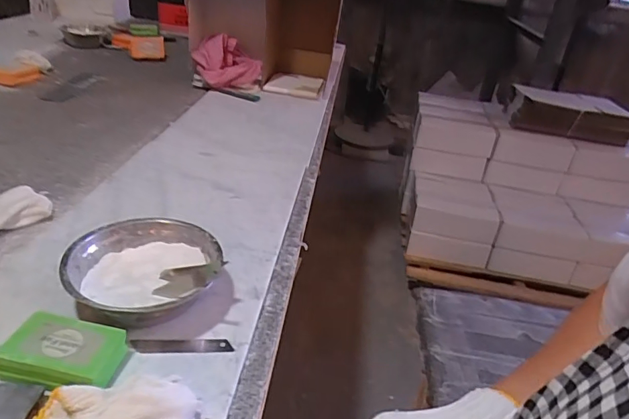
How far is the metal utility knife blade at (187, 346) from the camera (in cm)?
48.5
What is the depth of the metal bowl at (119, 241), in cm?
52.8
